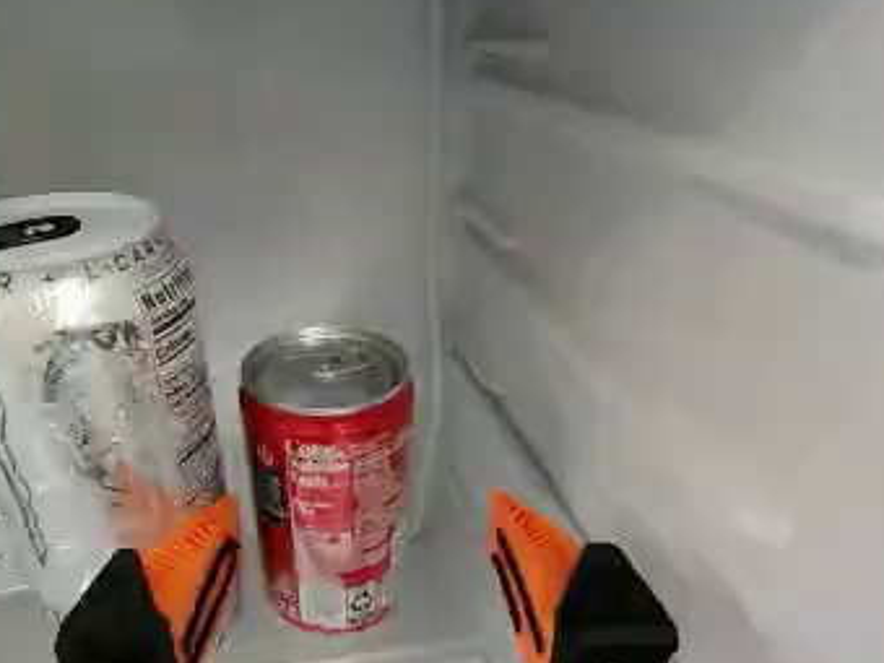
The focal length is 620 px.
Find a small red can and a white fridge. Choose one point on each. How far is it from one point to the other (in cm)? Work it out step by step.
Small red can: at (326, 388), depth ≈ 19.2 cm
White fridge: at (708, 97), depth ≈ 17.7 cm
Offset in the image plane ≈ 13.9 cm
Depth offset = 19.2 − 17.7 = 1.5 cm
Total distance = √(offset in the image plane² + depth offset²) = √(13.9² + 1.5²) = 14.0 cm
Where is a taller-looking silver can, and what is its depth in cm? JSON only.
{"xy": [55, 297], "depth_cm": 13.2}
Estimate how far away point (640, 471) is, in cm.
23.3
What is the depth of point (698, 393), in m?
0.20
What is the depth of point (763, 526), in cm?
17.8
